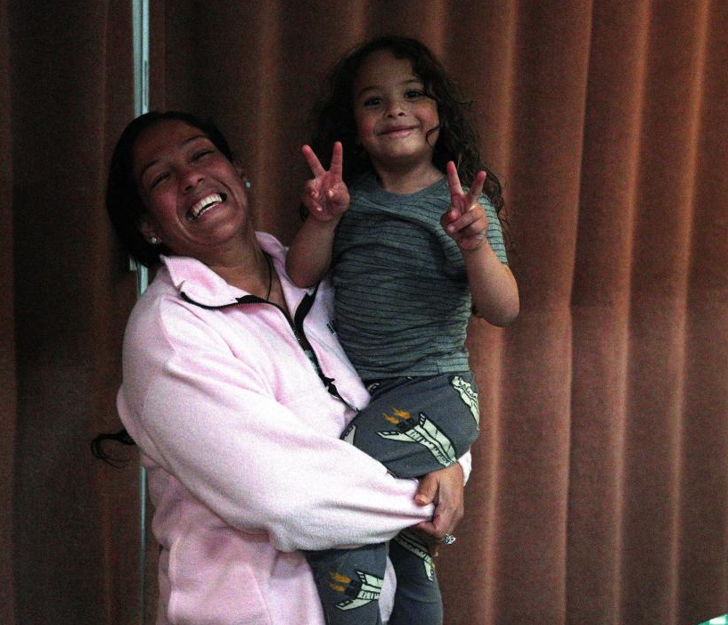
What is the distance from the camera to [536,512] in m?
2.23

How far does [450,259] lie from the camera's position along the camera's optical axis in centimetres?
140

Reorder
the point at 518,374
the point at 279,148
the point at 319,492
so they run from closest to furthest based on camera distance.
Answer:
the point at 319,492 < the point at 279,148 < the point at 518,374

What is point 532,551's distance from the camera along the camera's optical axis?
2.24 meters

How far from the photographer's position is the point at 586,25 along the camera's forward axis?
2059 millimetres

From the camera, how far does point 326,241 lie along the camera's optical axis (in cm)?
142

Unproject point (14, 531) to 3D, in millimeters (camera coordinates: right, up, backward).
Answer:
(-654, -410, -1618)

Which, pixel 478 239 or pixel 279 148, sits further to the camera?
pixel 279 148

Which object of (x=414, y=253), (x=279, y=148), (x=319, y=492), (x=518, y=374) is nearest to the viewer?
(x=319, y=492)

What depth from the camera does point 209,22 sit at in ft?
5.58

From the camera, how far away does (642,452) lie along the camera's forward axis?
7.76 ft

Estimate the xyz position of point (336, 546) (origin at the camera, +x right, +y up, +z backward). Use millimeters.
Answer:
(-38, -323, -1210)

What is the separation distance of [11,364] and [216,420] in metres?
0.57

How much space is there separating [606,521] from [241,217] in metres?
1.42

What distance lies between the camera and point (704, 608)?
2.53 metres

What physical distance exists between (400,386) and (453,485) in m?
0.18

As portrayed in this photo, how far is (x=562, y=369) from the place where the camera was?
218cm

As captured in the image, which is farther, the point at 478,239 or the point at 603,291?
the point at 603,291

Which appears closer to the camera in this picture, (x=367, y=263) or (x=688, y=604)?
(x=367, y=263)

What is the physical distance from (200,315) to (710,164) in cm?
162

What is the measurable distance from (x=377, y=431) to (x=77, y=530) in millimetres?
689

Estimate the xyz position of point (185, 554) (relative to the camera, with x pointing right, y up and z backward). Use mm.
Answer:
(-262, -354, -1276)

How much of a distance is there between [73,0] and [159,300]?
2.04ft
